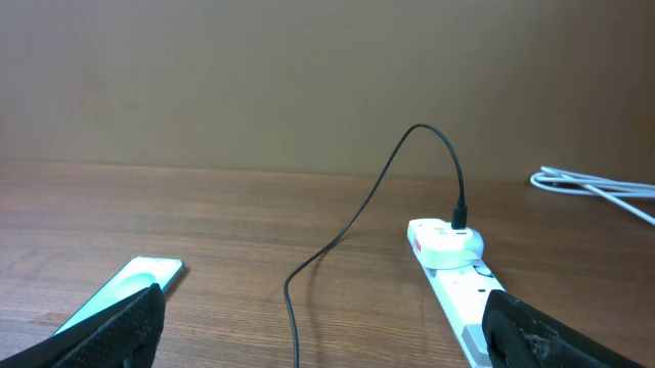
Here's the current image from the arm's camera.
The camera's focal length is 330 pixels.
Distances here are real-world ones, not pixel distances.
how far away is point (x=266, y=161) from point (x=285, y=265)
A rough figure will do. Around 301 mm.
What's the camera depth reading for point (x=251, y=202)? A rough figure will do. Around 544 mm.
Camera-to-point (x=597, y=237) range? A rough figure will do. Around 460 mm.
Tell which is farther away: point (x=266, y=161) or point (x=269, y=274). Point (x=266, y=161).
Say which is more distant from the camera: point (x=145, y=332) or point (x=178, y=203). Point (x=178, y=203).
What depth would a depth sensor at the camera report for point (x=285, y=265)? A rough figure will do. Around 400 mm.
